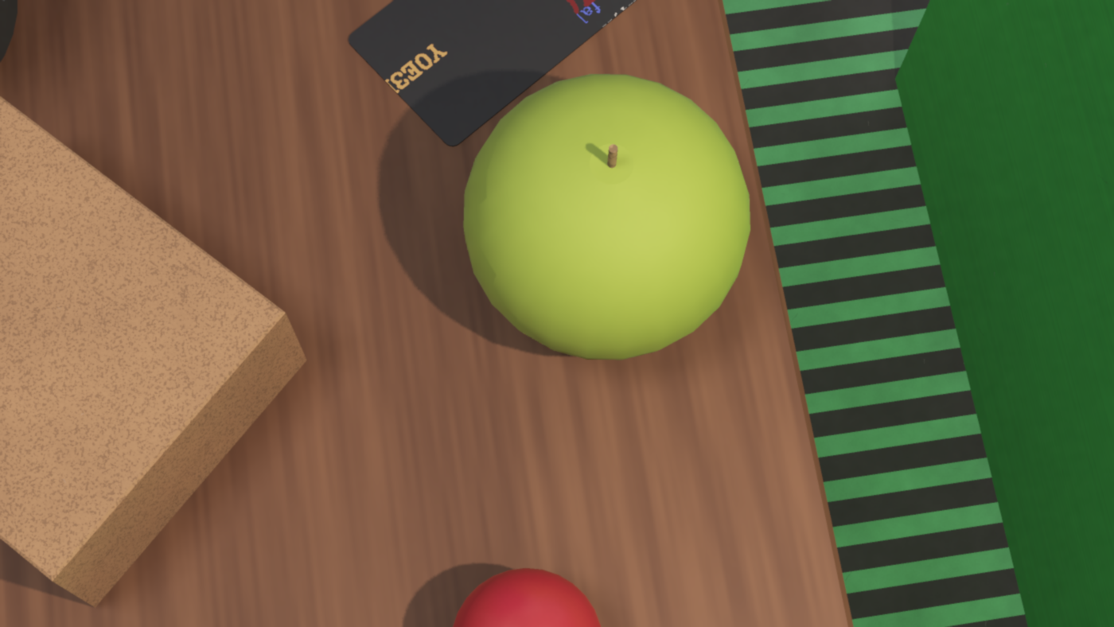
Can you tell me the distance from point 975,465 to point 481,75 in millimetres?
829

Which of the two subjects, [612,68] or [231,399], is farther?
[612,68]

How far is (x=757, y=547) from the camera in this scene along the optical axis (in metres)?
0.500

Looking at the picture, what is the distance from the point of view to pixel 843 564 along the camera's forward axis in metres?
1.251

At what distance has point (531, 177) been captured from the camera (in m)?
0.459

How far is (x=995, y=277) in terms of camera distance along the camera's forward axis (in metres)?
1.199

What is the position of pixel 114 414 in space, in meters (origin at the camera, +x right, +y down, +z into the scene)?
(-0.123, 0.028, 0.462)

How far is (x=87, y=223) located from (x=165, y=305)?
3.5cm

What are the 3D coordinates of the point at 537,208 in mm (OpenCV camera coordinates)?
(-5, -29, 456)

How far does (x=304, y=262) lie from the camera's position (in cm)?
52.8

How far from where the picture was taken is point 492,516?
19.77 inches

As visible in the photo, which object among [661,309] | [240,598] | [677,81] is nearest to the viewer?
[661,309]

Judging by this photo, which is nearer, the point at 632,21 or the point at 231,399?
the point at 231,399

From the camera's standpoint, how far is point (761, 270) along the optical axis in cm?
52.9

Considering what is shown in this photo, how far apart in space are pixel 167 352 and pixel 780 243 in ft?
3.000

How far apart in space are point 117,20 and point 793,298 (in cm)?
83.8

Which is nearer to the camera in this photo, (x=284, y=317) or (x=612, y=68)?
(x=284, y=317)

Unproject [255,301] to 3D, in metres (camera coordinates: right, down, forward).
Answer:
(-0.086, -0.003, 0.473)

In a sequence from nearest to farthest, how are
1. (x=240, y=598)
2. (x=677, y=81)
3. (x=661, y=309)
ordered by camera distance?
(x=661, y=309) → (x=240, y=598) → (x=677, y=81)

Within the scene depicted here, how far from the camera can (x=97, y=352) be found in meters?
0.468

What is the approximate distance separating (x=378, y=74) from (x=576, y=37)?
0.219 feet

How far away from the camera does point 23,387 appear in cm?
46.5

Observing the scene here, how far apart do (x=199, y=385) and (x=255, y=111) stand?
0.384ft
